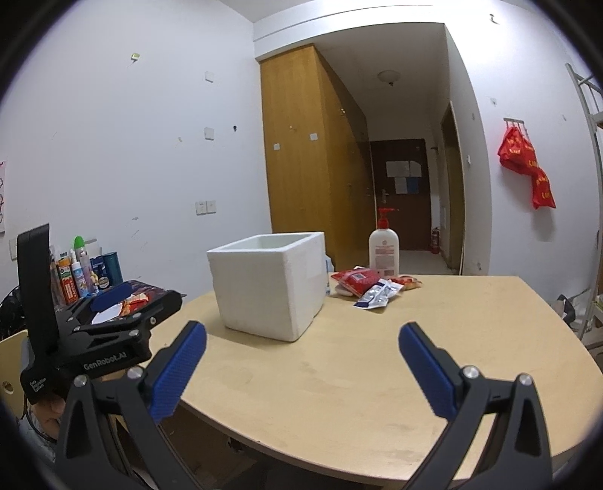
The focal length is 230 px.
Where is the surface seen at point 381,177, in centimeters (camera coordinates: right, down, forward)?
(146.1, -144.3, 388.0)

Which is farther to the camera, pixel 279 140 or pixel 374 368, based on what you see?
pixel 279 140

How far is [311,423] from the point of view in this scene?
0.207m

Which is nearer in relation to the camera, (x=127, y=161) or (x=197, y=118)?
(x=127, y=161)

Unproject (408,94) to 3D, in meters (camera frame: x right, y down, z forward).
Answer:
(1.576, -2.402, 2.516)

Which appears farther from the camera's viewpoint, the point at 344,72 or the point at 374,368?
the point at 344,72

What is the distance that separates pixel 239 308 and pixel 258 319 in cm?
4.5

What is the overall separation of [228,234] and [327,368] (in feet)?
4.820

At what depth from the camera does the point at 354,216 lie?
2.560m

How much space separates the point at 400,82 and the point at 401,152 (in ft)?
5.037

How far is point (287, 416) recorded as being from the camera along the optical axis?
8.65 inches

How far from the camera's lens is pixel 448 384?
6.1cm

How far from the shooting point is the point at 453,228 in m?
2.557

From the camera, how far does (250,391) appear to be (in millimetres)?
265

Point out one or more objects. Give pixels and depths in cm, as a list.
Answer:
- white pump bottle (383, 249): 58.0 cm

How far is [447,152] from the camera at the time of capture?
7.695 feet

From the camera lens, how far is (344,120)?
7.528 feet

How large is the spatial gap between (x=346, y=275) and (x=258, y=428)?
39.7 cm
